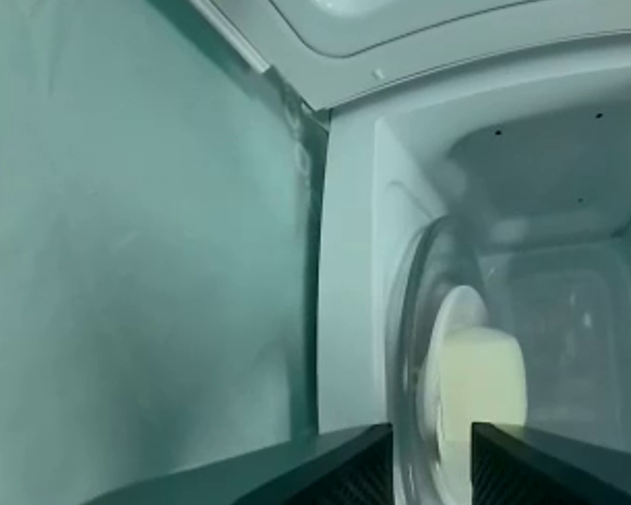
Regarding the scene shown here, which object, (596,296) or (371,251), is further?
(596,296)

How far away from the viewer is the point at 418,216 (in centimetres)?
16.6

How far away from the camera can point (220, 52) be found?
141 mm

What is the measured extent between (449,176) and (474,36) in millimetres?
101

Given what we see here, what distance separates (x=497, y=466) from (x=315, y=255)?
0.434ft

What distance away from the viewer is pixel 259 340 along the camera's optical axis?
138 mm

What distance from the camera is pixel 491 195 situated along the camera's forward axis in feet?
0.768

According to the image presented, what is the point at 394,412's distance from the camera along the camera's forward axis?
11.3 centimetres

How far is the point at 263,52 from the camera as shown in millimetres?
134

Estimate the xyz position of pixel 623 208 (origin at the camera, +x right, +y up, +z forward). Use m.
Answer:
(0.266, 0.048, 0.186)

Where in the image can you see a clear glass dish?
(414, 419)

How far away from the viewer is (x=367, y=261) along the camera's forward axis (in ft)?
0.435

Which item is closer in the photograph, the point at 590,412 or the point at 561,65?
the point at 561,65

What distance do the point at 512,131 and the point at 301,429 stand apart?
190 millimetres

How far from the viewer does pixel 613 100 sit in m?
0.095

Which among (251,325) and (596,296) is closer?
(251,325)

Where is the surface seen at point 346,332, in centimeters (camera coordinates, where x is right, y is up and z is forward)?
(1.2, -3.3, 12.9)

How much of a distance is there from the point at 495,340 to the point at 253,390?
0.108 metres
